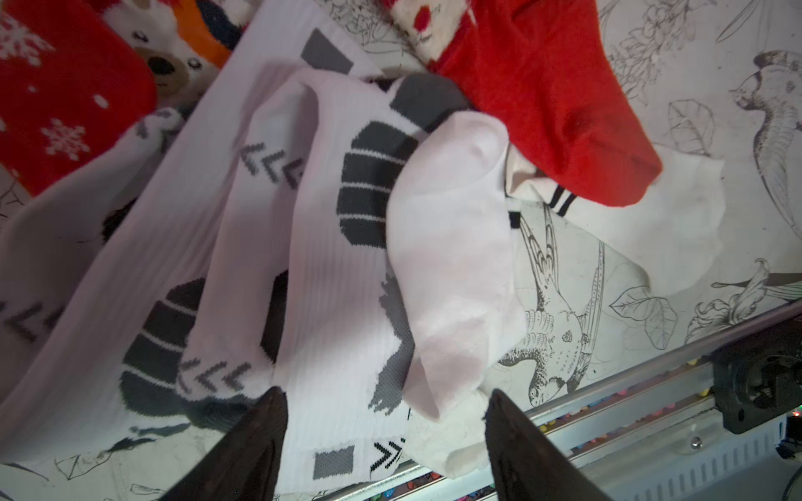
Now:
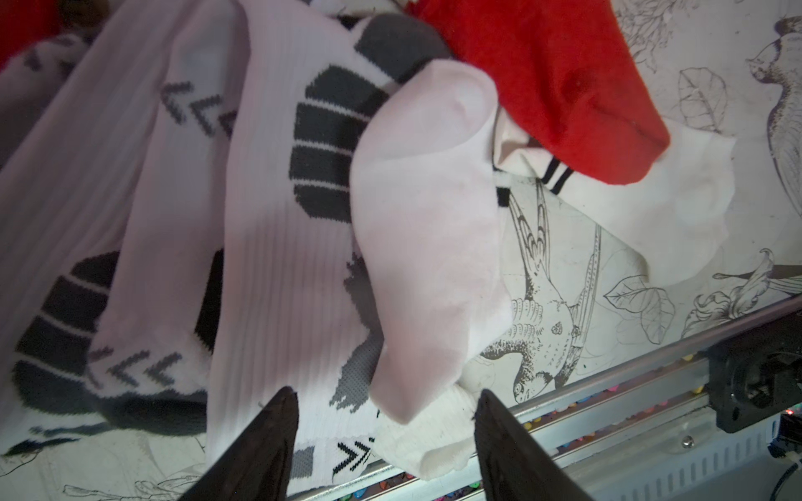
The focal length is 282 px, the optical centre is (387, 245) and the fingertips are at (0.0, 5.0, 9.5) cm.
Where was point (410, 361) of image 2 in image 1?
[438, 368]
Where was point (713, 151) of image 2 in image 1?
[703, 173]
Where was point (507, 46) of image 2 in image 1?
[515, 93]
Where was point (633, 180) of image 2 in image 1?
[631, 202]
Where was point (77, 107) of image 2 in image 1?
[179, 166]
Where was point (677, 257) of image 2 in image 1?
[676, 268]
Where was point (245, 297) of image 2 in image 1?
[302, 314]
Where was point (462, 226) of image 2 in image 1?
[480, 247]
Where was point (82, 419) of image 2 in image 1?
[167, 420]
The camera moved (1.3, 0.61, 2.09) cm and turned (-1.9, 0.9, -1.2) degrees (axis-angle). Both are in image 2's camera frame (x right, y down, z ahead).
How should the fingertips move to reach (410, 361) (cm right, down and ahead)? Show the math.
Same point in image 1: (438, 368)
Lens distortion: small
Corrected for the turn = (438, 368) rotated by (1.9, -0.9, 1.2) degrees = (430, 358)
Shift in x = 430 - 410 = 20 px
Pixels from centre = 430 - 387 = 43 px
Depth = (focal length * move right - pixels from centre * move ahead) / shift = (282 * 1.3 - 43 * 2.09) / 20 = (366.6 - 89.87) / 20 = 276.73 / 20 = 13.8 cm
Right of the camera ~ 1.1 cm
Down from the camera ~ 5.3 cm
From the fingertips = (right, down, depth) - fingertips = (1.1, 5.3, 13.8) - (0.0, 5.0, 9.5) = (1.1, 0.3, 4.3) cm
Between the fingers? no
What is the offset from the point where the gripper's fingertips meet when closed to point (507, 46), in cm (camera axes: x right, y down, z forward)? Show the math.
Same point in image 1: (515, 93)
Lens distortion: small
Corrected for the turn = (515, 93) rotated by (1.9, -0.9, 1.2) degrees = (515, 85)
Shift in y = 85 - 46 = 39 px
Pixels from centre = 85 - 245 = -160 px
Depth = (focal length * move down - pixels from centre * move ahead) / shift = (282 * 0.61 - (-160) * 2.09) / 39 = (172.02 - (-334.4)) / 39 = 506.42 / 39 = 13.0 cm
Right of the camera ~ 5.6 cm
Down from the camera ~ -8.6 cm
From the fingertips = (right, down, depth) - fingertips = (5.6, -8.6, 13.0) - (0.0, 5.0, 9.5) = (5.6, -13.6, 3.5) cm
Between the fingers? no
